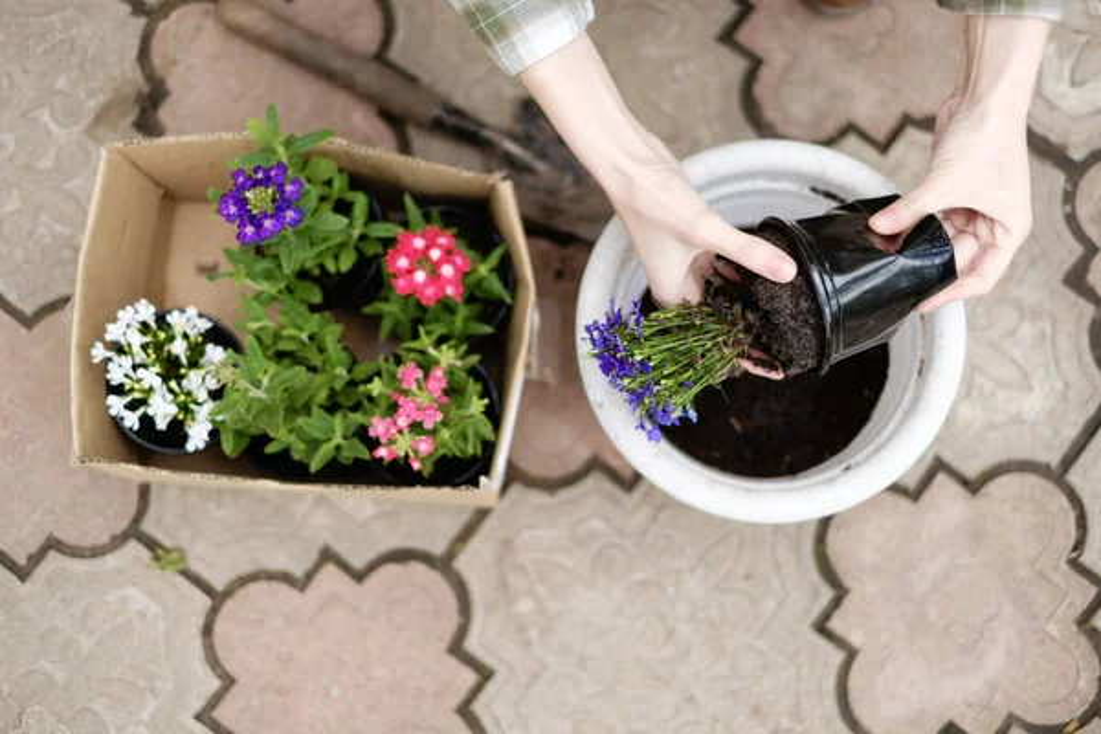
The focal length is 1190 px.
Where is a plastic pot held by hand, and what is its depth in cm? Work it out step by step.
Location: (867, 272)
Edges: (760, 228), (955, 276)
Span in pixels = √((955 − 760)² + (276 − 228)²) = 201 px
Real span ≈ 12.7 cm
Depth = focal length × real span ÷ span in pixels = 1190 × 12.7 ÷ 201 = 75.2 cm
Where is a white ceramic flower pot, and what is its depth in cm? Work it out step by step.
Location: (911, 347)
Edges: (712, 149), (845, 509)
Span in pixels = √((845 − 712)² + (509 − 149)²) = 384 px
Real span ≈ 27.7 cm
Depth = focal length × real span ÷ span in pixels = 1190 × 27.7 ÷ 384 = 85.8 cm
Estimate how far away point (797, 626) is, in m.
1.080
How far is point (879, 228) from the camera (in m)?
0.769
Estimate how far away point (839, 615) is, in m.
1.081
